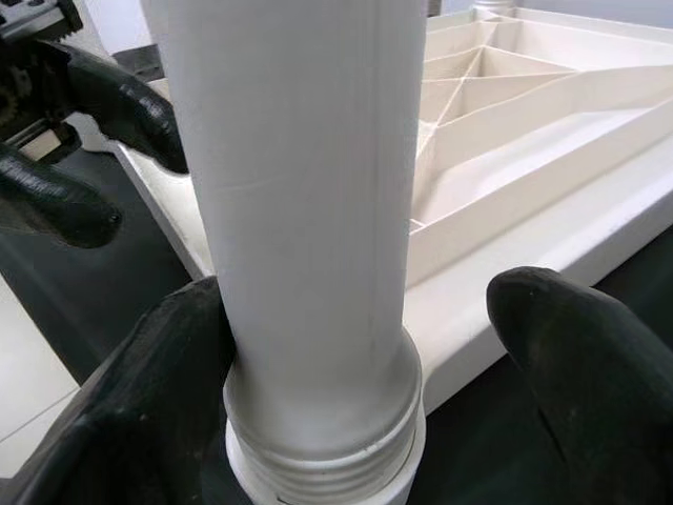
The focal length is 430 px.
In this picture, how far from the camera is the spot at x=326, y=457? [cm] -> 8.5 centimeters or so.
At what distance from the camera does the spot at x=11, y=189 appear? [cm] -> It's about 12.1 centimeters away.
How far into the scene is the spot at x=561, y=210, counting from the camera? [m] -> About 0.210 meters.
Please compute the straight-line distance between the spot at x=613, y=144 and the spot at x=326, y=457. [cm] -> It's about 23.4 centimeters.
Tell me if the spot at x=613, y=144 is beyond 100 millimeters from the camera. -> Yes
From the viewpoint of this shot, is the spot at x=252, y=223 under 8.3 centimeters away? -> Yes
